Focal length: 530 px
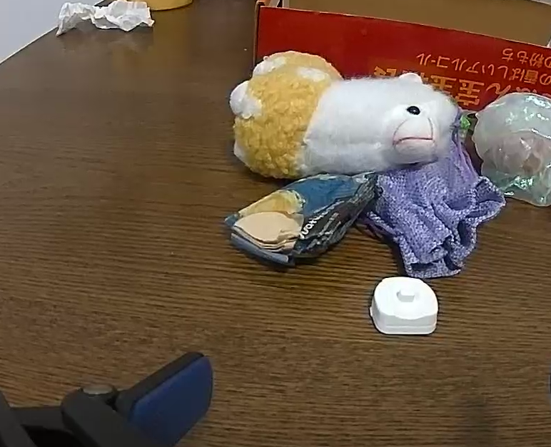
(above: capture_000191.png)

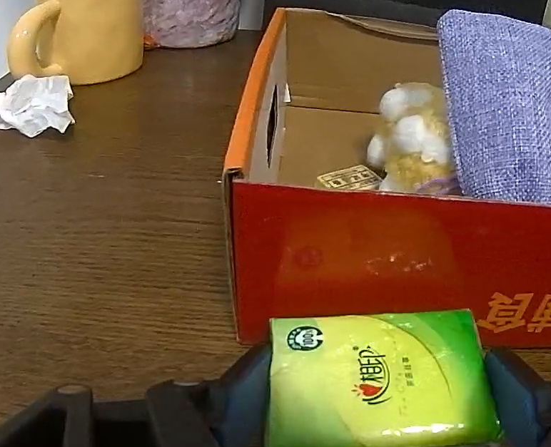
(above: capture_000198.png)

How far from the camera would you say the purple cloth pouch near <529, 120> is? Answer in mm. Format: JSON {"value_mm": 192}
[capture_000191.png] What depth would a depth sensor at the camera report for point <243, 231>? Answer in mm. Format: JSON {"value_mm": 244}
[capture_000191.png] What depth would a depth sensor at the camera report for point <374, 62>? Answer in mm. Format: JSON {"value_mm": 371}
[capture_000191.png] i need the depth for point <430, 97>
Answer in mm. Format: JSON {"value_mm": 266}
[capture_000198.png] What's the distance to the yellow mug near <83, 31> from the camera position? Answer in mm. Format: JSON {"value_mm": 382}
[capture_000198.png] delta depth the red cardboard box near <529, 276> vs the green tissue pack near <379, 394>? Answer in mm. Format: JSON {"value_mm": 26}
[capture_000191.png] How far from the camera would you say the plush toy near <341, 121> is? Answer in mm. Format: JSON {"value_mm": 263}
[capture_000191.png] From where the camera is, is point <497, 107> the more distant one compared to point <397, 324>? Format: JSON {"value": true}
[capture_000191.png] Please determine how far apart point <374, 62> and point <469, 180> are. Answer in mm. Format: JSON {"value_mm": 123}
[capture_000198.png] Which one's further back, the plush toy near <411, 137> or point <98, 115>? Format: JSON {"value": "point <98, 115>"}
